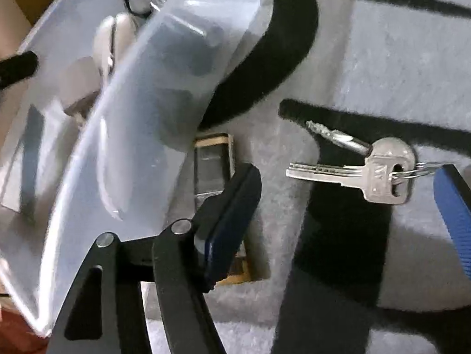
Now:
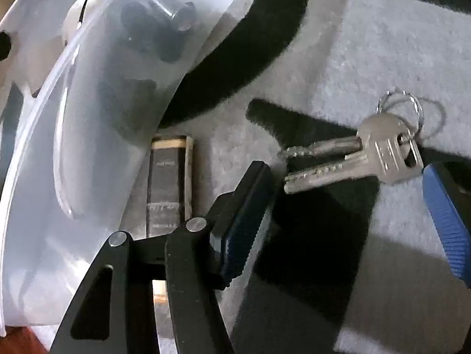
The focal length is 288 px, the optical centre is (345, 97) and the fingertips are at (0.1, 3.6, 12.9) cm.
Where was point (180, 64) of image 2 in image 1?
[211, 76]
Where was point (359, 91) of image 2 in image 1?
[372, 86]
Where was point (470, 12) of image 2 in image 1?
[457, 15]
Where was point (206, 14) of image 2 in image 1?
[229, 32]
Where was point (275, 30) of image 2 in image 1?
[293, 42]
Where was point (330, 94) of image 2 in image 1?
[348, 91]
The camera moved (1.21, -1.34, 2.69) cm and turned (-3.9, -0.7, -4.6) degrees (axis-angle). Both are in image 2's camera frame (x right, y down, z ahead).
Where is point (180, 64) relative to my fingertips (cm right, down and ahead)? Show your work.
Match in image 1: (211, 76)
Lens distortion: too large to triangulate
Estimated depth ≈ 14.0 cm
Right of the camera ≈ -9.2 cm
Down from the camera ≈ -1.8 cm
Offset = (right, down, depth) - fingertips = (-9.2, -1.8, 14.0) - (0.1, 3.6, 12.9) = (-9.3, -5.4, 1.1) cm
Between the fingers? no
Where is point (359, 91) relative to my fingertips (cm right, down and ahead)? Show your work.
Match in image 1: (372, 86)
Lens distortion: small
Without the rotation = (372, 86) rotated by (3.9, 0.7, 4.6) degrees = (377, 69)
Disparity in y = 69 - 91 = -22 px
Pixels from centre = 69 - 97 = -28 px
Depth = (focal length · move down - pixels from centre · move ahead) / disparity = (288 · (-1.34) - (-28) · 2.69) / (-22) = (-385.92 - (-75.32)) / (-22) = -310.6 / (-22) = 14.1 cm
Right of the camera = (x - centre x) · depth / focal length = (359 - 345) · 14.1 / 288 = 0.7 cm
Down from the camera = (y - centre y) · depth / focal length = (91 - 97) · 14.1 / 288 = -0.3 cm
Offset = (right, down, depth) - fingertips = (0.7, -0.3, 14.1) - (0.1, 3.6, 12.9) = (0.6, -3.9, 1.2) cm
Between the fingers? no
